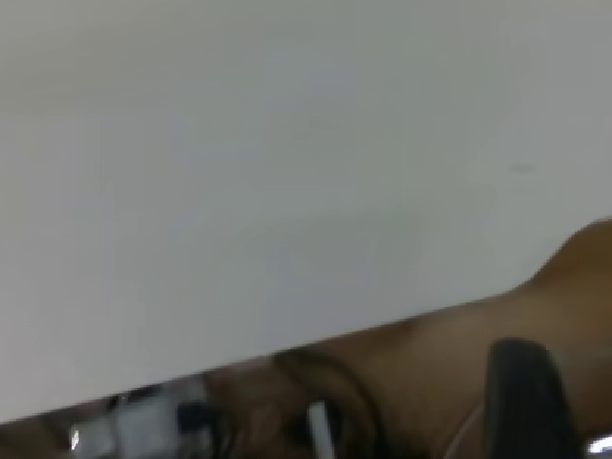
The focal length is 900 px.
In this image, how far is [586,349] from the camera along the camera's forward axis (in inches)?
42.10

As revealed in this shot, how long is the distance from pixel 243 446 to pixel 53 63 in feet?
2.190

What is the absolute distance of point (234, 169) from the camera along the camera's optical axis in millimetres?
469

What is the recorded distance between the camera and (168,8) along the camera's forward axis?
0.486 m

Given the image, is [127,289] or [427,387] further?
[427,387]

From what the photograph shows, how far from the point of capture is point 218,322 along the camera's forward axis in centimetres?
45.9

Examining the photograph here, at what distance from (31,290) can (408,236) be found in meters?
0.193

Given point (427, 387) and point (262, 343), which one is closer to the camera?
point (262, 343)

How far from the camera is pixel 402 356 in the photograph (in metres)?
1.088

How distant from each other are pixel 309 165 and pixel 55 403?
0.172 m

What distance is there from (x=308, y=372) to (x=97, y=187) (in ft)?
2.169

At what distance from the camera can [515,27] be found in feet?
1.524

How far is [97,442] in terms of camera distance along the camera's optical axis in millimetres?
1003

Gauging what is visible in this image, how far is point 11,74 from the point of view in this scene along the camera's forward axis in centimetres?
48.9

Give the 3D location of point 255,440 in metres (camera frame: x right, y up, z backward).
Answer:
(-0.058, -0.247, -1.074)

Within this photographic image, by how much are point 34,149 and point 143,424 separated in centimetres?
56.5

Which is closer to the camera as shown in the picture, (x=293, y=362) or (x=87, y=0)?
(x=87, y=0)

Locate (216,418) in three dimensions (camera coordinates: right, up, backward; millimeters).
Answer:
(-100, -214, -1042)

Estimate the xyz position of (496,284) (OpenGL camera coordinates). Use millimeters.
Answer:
(95, -28, -445)

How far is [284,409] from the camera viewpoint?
42.67 inches

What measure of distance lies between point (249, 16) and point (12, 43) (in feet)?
0.415
